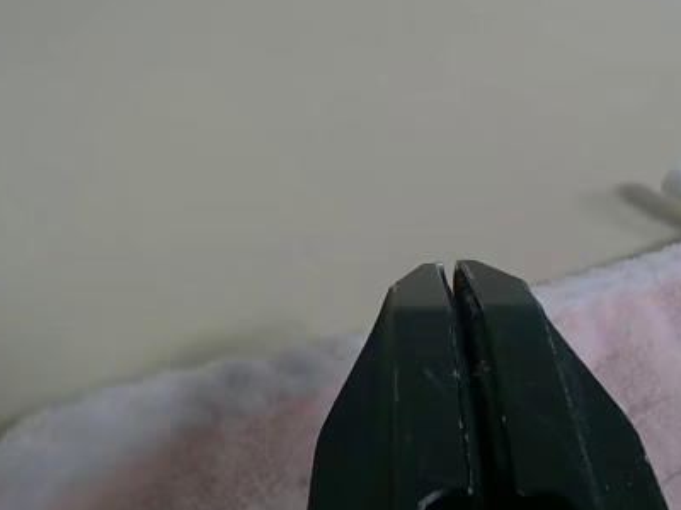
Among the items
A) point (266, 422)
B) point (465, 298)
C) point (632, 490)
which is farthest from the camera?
point (266, 422)

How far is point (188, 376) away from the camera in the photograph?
120 millimetres

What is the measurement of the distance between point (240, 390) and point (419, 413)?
0.189ft

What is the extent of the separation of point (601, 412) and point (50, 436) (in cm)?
8.1

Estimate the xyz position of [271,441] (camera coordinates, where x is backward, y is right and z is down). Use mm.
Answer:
(-108, -11, 29)

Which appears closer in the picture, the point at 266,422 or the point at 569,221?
the point at 266,422

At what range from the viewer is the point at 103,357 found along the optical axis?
11.9cm

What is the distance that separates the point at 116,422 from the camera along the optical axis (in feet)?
0.356

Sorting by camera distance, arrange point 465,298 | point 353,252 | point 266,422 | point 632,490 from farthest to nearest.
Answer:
point 353,252 > point 266,422 > point 465,298 > point 632,490

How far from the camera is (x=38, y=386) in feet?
0.372

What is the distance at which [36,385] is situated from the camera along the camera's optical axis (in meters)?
0.113

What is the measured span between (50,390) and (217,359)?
0.089ft

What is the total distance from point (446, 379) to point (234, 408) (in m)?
0.054

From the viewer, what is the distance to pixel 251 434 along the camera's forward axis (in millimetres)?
109

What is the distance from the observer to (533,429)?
6.2cm

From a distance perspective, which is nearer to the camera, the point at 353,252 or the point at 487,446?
the point at 487,446

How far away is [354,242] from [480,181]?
52 mm

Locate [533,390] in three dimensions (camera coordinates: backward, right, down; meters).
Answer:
(-0.066, 0.019, 0.014)

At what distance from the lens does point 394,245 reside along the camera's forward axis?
0.164 metres

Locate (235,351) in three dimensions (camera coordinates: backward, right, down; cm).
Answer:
(-12.5, -1.9, 1.8)

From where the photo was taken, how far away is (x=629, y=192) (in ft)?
0.673

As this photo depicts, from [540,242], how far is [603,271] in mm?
19

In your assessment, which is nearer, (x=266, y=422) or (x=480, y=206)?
(x=266, y=422)
